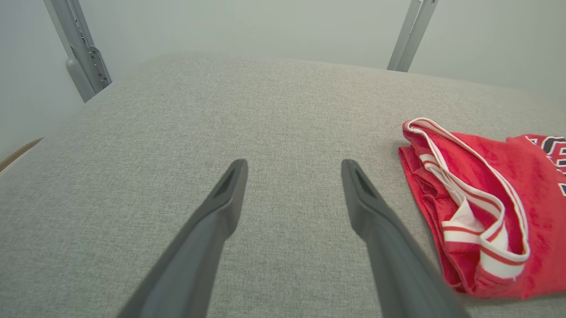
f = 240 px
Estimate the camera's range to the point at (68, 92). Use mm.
The camera is 642 millimetres from the point at (68, 92).
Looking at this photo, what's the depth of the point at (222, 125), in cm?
About 27.0 centimetres.
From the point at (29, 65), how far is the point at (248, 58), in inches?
They're about 20.9 inches apart.
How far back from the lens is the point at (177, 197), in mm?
The camera is 204 millimetres from the point at (177, 197).
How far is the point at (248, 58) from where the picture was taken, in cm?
Depth: 43.1 centimetres.
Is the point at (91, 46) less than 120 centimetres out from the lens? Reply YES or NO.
YES
